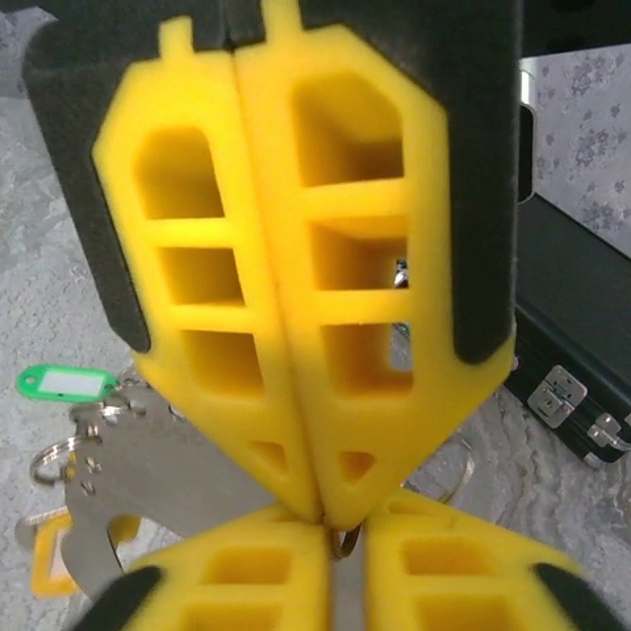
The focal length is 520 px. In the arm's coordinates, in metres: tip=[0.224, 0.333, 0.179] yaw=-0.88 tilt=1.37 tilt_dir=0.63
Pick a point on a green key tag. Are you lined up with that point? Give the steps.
Green key tag: at (44, 381)
Going straight down, the gripper lands: below the picture
Offset right in the picture ≈ -0.123 m
Offset up in the picture ≈ 0.145 m
Picture right, in the arm's axes = (cos(yaw), sin(yaw)) = (cos(-0.88), sin(-0.88)) = (0.637, -0.771)
Picture up, in the arm's axes = (-sin(yaw), cos(yaw)) = (0.771, 0.637)
Move = offset right · picture right + offset up · picture up = -0.123 · (0.637, -0.771) + 0.145 · (0.771, 0.637) = (0.033, 0.187) m
Goal = tip + move = (0.224, 0.333) + (0.033, 0.187) = (0.257, 0.520) m
Distance to move = √(0.033² + 0.187²) = 0.190 m
Lined up (within 0.02 m)? 0.190 ≥ 0.02, so no
